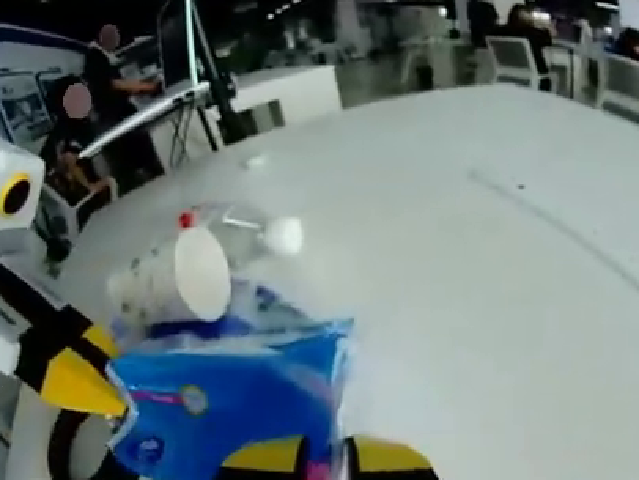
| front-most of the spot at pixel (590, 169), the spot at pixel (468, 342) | the spot at pixel (468, 342) |
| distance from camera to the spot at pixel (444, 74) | 3674 mm |
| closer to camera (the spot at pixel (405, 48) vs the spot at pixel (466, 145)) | the spot at pixel (466, 145) |
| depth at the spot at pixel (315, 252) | 294 mm |
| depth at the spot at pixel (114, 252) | 407 mm |
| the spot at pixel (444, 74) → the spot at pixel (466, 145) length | 4041 mm |
